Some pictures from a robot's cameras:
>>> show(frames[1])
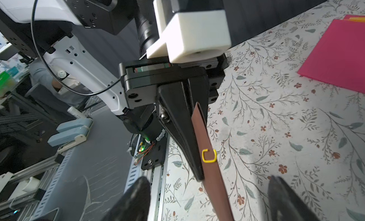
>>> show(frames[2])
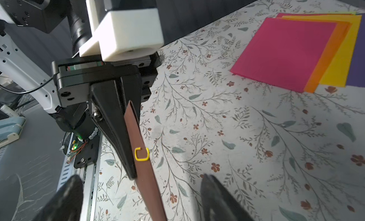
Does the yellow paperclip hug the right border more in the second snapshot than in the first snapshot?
no
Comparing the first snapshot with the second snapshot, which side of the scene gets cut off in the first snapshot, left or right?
right
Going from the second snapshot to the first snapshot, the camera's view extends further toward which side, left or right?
left
